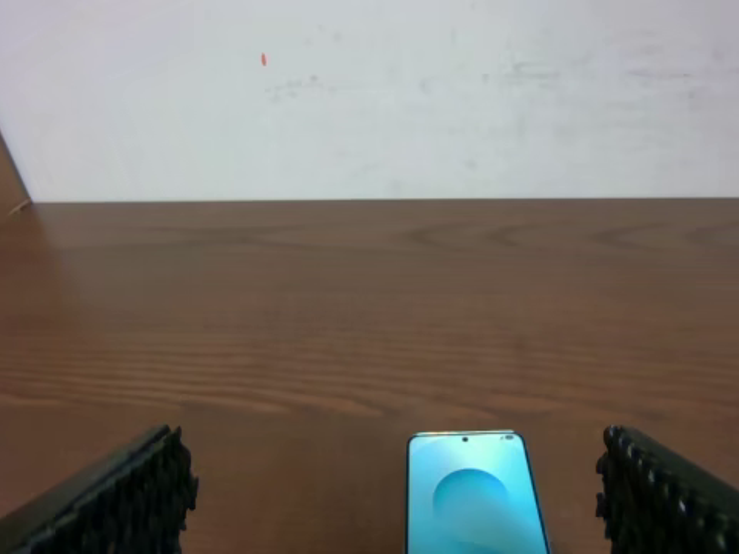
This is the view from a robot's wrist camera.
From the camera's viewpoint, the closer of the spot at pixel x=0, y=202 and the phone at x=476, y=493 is the phone at x=476, y=493.
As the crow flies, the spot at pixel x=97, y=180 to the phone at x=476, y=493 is sixty-two centimetres.
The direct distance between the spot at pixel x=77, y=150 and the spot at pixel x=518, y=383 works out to sixty-one centimetres.
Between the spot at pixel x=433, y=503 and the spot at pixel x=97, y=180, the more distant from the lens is the spot at pixel x=97, y=180.
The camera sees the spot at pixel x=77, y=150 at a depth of sixty-five centimetres.
